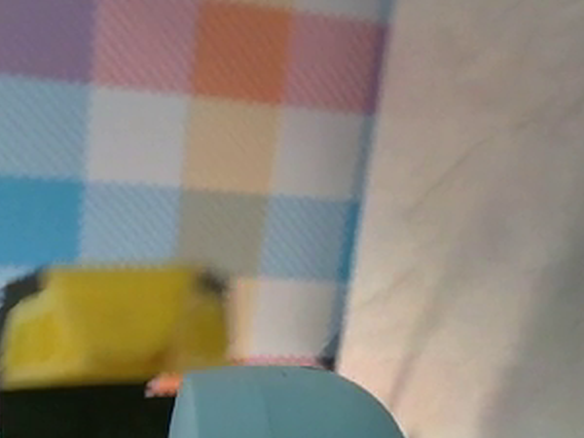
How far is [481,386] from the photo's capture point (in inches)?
19.40

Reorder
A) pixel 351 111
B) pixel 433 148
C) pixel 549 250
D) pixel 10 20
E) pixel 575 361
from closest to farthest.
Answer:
pixel 575 361 < pixel 549 250 < pixel 433 148 < pixel 10 20 < pixel 351 111

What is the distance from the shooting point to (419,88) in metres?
0.613

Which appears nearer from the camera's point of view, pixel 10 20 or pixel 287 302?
pixel 10 20

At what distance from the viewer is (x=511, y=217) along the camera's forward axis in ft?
1.564

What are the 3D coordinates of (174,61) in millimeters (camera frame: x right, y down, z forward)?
(-106, -142, 694)

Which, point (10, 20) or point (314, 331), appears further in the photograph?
point (314, 331)

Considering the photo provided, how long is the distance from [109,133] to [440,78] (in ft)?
0.992

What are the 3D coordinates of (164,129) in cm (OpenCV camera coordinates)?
(-11.7, -8.2, 70.8)

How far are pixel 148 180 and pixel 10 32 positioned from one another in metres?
0.174

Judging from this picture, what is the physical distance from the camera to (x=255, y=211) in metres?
0.752

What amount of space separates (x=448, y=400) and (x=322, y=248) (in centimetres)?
27.8

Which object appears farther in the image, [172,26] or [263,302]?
[263,302]

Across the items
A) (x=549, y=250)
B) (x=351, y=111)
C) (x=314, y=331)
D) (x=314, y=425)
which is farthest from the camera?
(x=314, y=331)

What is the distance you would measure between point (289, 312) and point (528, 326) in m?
0.371

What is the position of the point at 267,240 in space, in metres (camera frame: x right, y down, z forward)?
(-0.024, 0.022, 0.763)

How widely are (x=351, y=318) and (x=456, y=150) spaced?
0.232 metres

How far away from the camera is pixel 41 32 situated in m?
0.660

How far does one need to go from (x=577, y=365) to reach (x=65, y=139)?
0.477m

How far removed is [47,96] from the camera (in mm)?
674

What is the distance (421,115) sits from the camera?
1.988 ft

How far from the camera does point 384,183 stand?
26.20 inches

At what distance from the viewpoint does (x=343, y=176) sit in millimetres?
767
